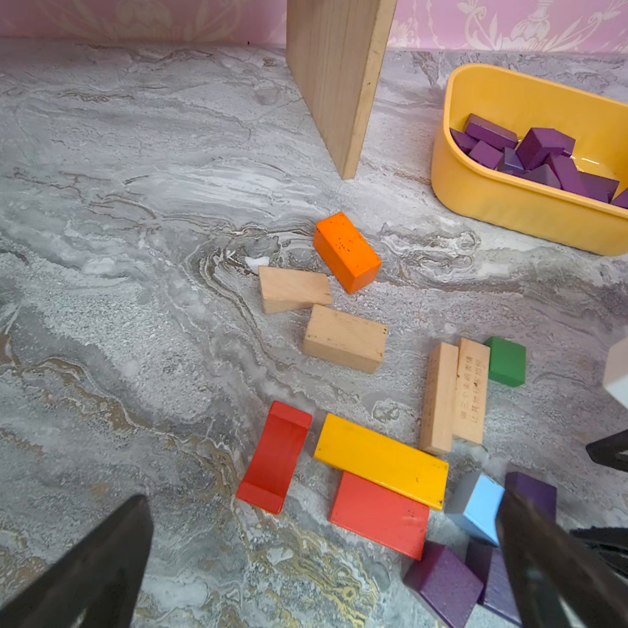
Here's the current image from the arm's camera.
[request] Could you tell me the side and height adjustment to line the gripper up with the purple brick at <443, 581> in millimetres? Answer in a sentence.
[reply] To face the purple brick at <443, 581> head-on, the hand should translate 67 mm to the right and 133 mm down.
[request] Where do I need to move, side to side and up and down, to be pointing at the light-blue cube in millimetres? Answer in a sentence.
[reply] To line the gripper up with the light-blue cube, it should move 91 mm to the right and 115 mm down.
[request] Quick check: fingertips to the light-blue cube, along the approach axis, how far in millimetres? Answer in a sentence.
[reply] To be level with the light-blue cube, the gripper must still advance 81 mm.
[request] Robot, how far forward along the gripper's pointing direction is the purple brick at <443, 581> from your fingertips in millimetres? Answer in a sentence.
[reply] Depth-wise, along the approach, the purple brick at <443, 581> lies in front of the fingers by 51 mm.
